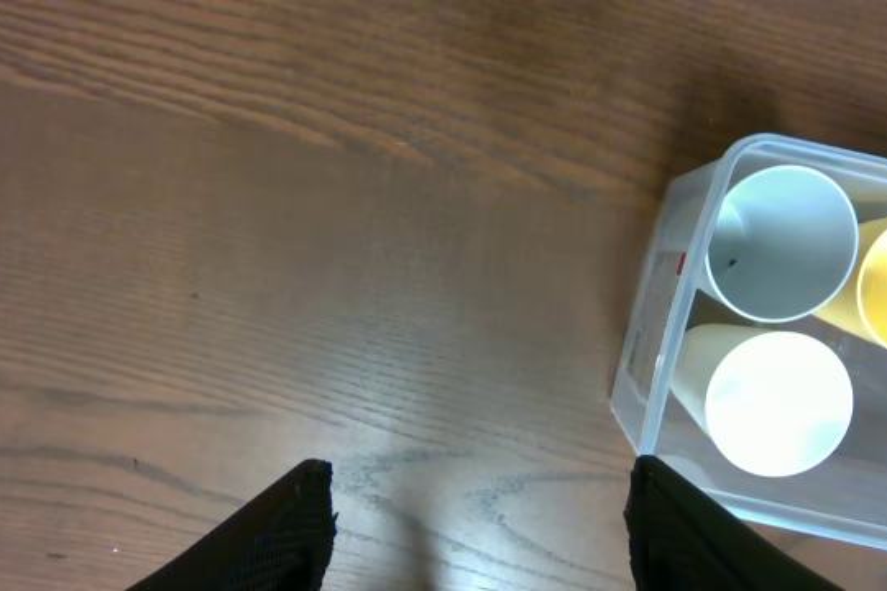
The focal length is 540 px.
in gripper frame, up/down to the container at 882,498 in centimetres? No need to be exact.

Down 22 centimeters.

Estimate the distance between the camera and the container at 882,498. (Unit: centimetres) No need to be exact.

38 centimeters.

How far across, left or right, is the container at 882,498 from the jaws in centimetres? No need to be exact.

Right 30 centimeters.

